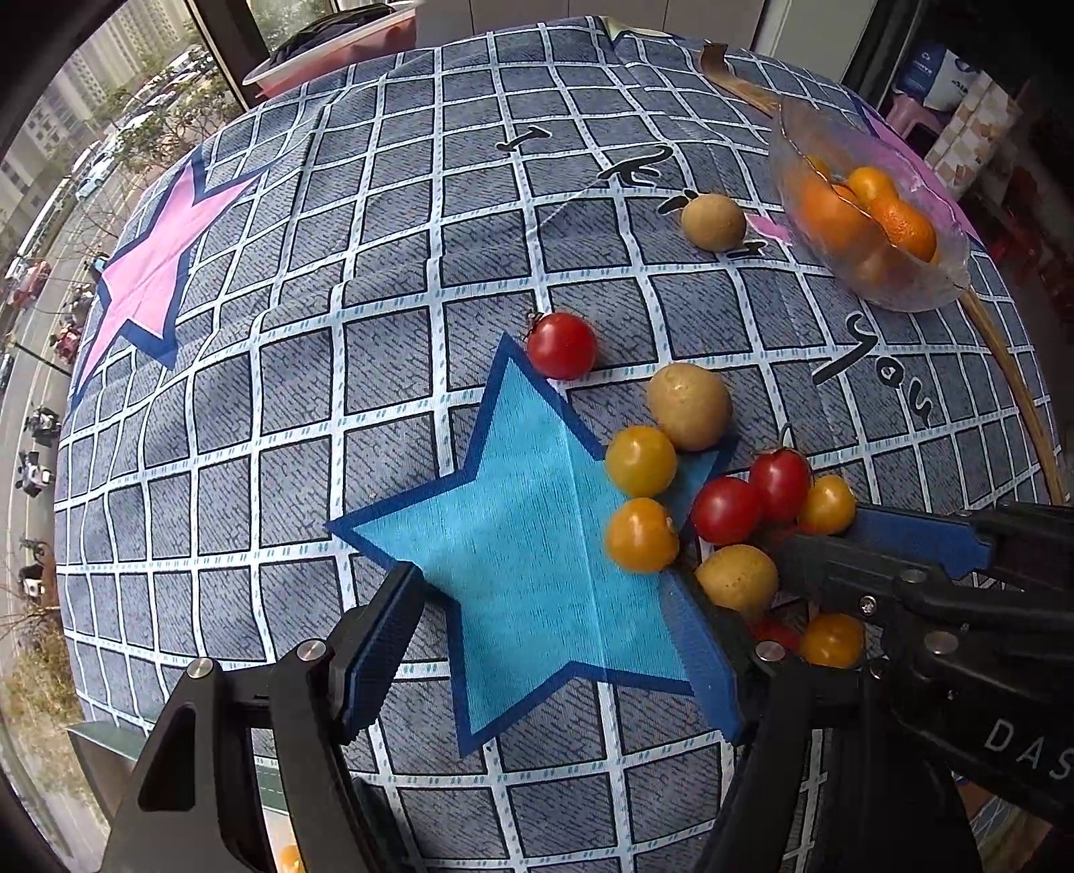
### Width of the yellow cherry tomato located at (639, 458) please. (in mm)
22 millimeters

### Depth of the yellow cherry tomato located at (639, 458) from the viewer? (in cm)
11.6 centimeters

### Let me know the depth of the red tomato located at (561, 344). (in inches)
4.9 inches

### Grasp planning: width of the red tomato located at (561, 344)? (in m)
0.022 meters

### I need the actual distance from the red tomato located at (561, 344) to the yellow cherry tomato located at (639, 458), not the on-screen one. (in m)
0.043 meters

